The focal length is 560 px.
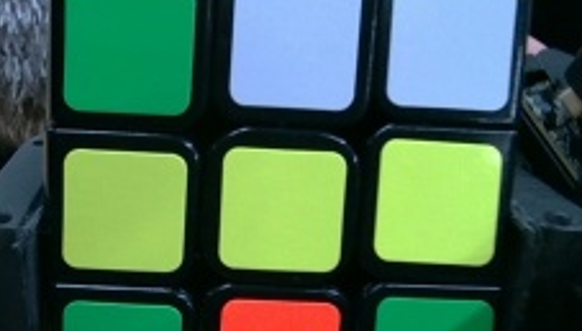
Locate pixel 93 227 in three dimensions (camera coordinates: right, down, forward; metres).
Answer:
(-0.027, 0.008, 0.073)

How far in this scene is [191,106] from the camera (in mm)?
72

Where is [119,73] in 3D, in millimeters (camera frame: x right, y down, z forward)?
(-22, -12, 70)

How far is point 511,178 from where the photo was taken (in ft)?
0.256

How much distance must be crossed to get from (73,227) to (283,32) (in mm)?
38

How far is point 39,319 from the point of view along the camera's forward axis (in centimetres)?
7.3

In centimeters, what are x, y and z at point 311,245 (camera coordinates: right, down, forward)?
(0.2, 1.1, 7.7)

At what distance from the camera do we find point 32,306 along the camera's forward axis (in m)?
0.071

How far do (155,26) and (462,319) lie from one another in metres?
0.056

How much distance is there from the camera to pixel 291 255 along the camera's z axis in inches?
3.03

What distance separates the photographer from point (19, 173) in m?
0.083

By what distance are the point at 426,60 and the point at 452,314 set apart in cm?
3.4

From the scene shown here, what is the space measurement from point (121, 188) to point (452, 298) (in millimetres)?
46

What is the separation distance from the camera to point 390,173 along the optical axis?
0.248 ft

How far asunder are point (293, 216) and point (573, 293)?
0.037m

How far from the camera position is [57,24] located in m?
0.068

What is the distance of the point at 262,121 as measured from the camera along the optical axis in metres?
0.074

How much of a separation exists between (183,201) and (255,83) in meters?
0.018
